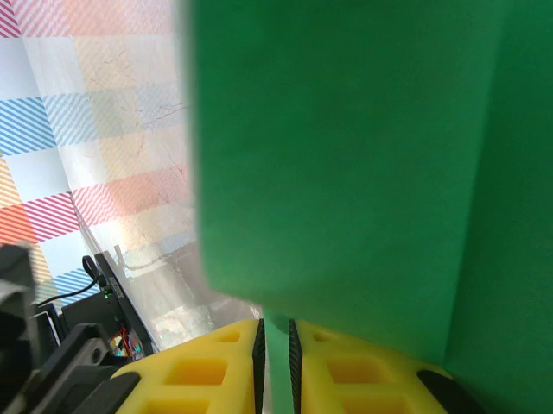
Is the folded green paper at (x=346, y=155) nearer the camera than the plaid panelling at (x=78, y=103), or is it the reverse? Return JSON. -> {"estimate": "folded green paper"}
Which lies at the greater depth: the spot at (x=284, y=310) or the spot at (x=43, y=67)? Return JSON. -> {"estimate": "spot at (x=43, y=67)"}
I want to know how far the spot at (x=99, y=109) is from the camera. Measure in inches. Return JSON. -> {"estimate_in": 8.8}
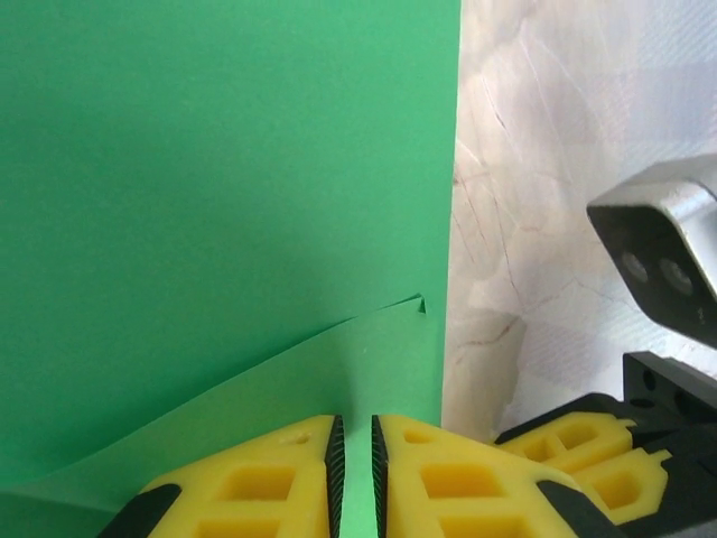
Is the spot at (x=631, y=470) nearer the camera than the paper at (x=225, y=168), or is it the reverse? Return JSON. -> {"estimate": "paper at (x=225, y=168)"}
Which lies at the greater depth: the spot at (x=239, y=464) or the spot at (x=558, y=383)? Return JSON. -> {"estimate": "spot at (x=558, y=383)"}
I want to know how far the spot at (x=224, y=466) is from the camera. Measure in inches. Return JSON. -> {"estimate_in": 2.7}
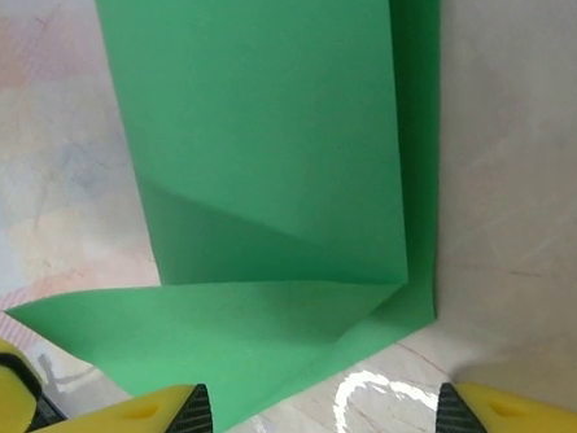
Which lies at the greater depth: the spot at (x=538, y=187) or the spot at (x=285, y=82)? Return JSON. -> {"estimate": "spot at (x=285, y=82)"}
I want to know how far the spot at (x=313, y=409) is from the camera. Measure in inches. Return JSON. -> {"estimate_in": 5.0}
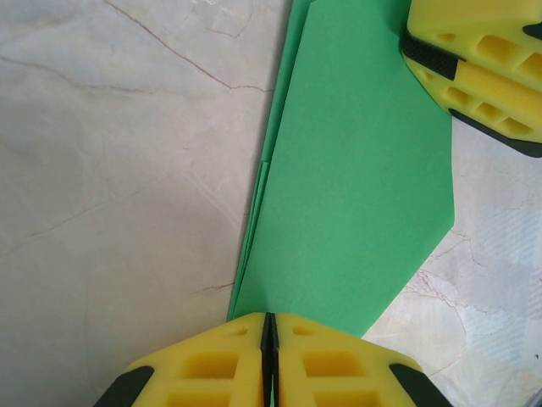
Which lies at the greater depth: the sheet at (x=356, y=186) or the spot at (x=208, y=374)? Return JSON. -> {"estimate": "sheet at (x=356, y=186)"}
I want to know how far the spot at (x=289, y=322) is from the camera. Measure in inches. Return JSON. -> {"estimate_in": 3.2}
